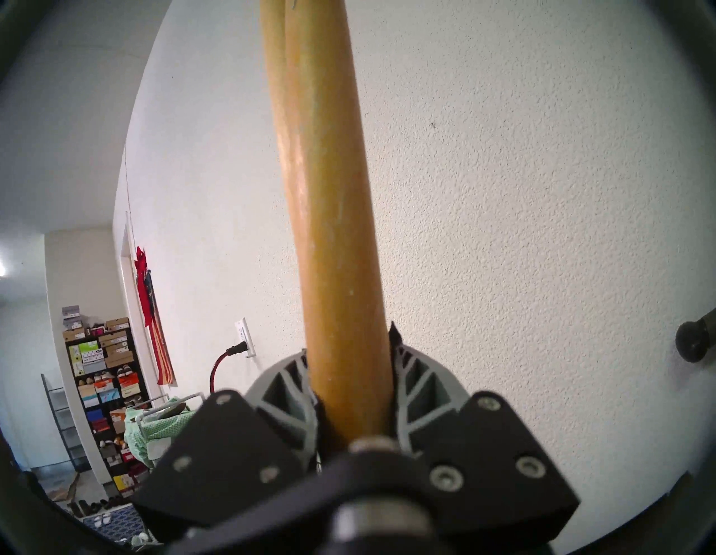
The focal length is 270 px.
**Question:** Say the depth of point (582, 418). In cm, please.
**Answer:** 27.5 cm

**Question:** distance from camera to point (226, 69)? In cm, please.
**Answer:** 69.5 cm

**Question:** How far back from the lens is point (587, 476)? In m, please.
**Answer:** 0.266 m

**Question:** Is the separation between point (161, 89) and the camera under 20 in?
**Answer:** Nope

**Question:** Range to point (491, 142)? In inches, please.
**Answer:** 12.4 in

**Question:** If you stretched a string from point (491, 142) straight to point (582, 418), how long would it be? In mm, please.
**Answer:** 358 mm

